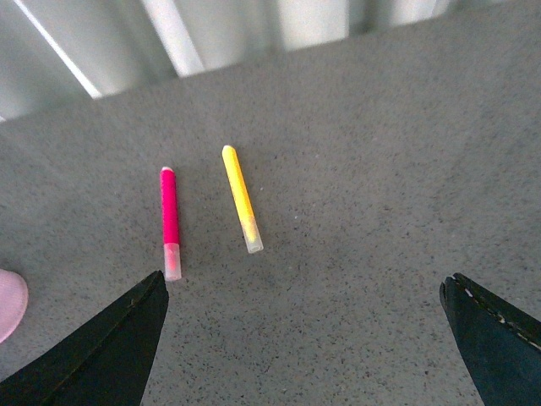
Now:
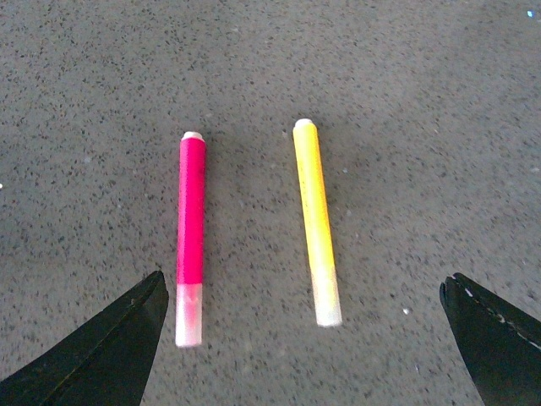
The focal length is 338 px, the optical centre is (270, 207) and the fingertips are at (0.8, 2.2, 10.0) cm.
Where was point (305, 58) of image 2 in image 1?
[226, 117]
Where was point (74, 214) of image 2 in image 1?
[106, 226]
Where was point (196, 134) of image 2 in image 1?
[168, 168]
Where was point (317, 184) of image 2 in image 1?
[237, 176]
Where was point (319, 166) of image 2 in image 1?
[238, 167]
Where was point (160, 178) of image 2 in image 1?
[152, 197]
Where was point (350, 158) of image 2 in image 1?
[259, 162]
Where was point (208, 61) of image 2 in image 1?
[173, 133]
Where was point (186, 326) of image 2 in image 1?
[170, 266]
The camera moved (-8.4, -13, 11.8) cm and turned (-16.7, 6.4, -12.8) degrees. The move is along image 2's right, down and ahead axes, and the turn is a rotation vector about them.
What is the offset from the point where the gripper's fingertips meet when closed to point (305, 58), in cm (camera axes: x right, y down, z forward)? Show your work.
Match in image 1: (226, 117)
Lens distortion: small
With the camera's turn undone = (226, 117) rotated by (16.7, -6.4, 12.8) degrees = (215, -17)
Parallax in x = 215 - 305 = -90 px
Pixels from centre = 215 - 270 = -55 px
Depth = (focal length * move right - pixels from centre * move ahead) / parallax = (338 * (-8.4) - (-55) * 11.8) / (-90) = (-2839.2 - (-649)) / (-90) = -2190.2 / (-90) = 24.3 cm
Right of the camera = (x - centre x) * depth / focal length = (305 - 270) * 24.3 / 338 = 2.5 cm
Down from the camera = (y - centre y) * depth / focal length = (58 - 207) * 24.3 / 338 = -10.7 cm
Offset = (right, down, depth) - fingertips = (2.5, -10.7, 24.3) - (0.8, 2.2, 10.0) = (1.7, -12.9, 14.3) cm
Is that point where the fingertips would close? no
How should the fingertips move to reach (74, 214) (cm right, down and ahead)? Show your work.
Match in image 1: (106, 226)
Lens distortion: small
With the camera's turn undone = (106, 226) rotated by (16.7, -6.4, 12.8) degrees = (59, 78)
Parallax in y = 78 - 214 = -136 px
Pixels from centre = 78 - 207 = -129 px
Depth = (focal length * move down - pixels from centre * move ahead) / parallax = (338 * (-13) - (-129) * 11.8) / (-136) = (-4394 - (-1522.2)) / (-136) = -2871.8 / (-136) = 21.1 cm
Right of the camera: about -12.4 cm
Down from the camera: about 0.5 cm
Offset = (right, down, depth) - fingertips = (-12.4, 0.5, 21.1) - (0.8, 2.2, 10.0) = (-13.2, -1.7, 11.1) cm
Is that point where the fingertips would close? no
